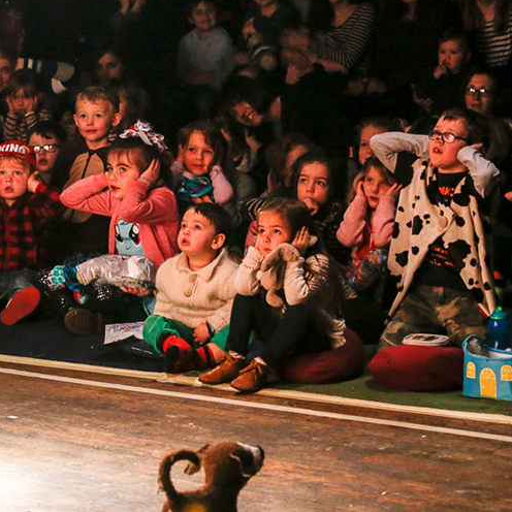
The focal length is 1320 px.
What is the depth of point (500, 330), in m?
4.97
